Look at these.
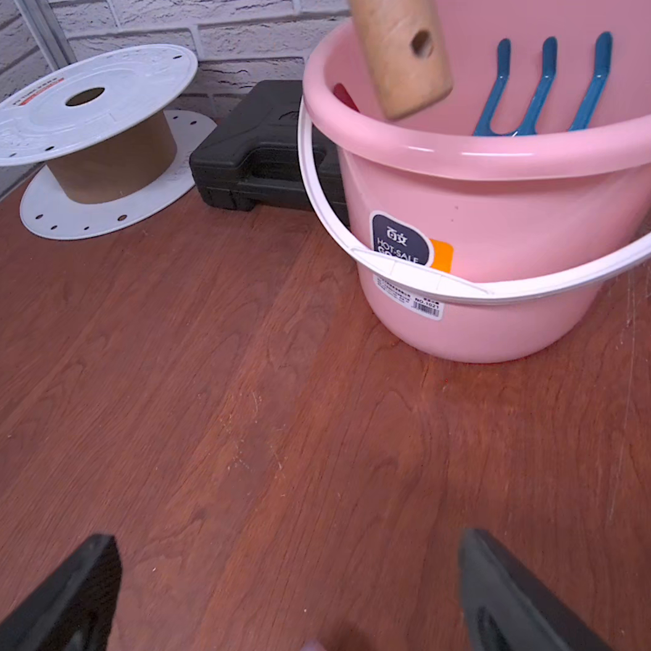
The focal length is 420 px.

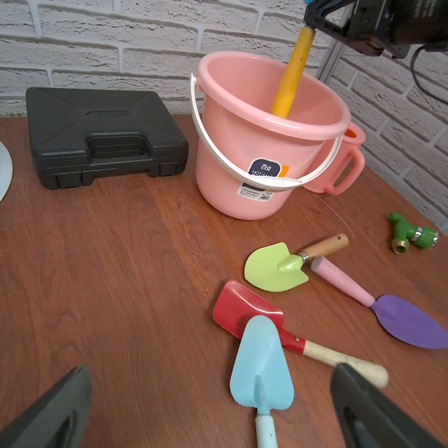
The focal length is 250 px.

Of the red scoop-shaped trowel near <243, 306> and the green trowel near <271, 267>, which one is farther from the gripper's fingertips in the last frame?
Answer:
The green trowel.
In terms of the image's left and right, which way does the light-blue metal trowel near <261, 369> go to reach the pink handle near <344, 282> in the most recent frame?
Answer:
Right.
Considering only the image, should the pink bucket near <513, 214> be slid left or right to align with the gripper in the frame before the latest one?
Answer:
Left.
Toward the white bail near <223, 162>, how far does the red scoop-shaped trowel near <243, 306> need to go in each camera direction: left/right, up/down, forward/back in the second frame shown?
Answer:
Left by 2.5cm; up by 17.3cm; forward by 1.5cm.
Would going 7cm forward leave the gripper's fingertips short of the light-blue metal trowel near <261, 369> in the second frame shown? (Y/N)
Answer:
Y.
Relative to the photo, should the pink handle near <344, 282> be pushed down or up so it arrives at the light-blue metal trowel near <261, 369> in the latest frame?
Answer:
Down.
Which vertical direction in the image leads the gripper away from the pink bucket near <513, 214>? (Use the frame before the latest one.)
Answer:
Down.
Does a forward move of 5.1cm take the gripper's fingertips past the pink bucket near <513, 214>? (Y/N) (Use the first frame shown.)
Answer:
N.
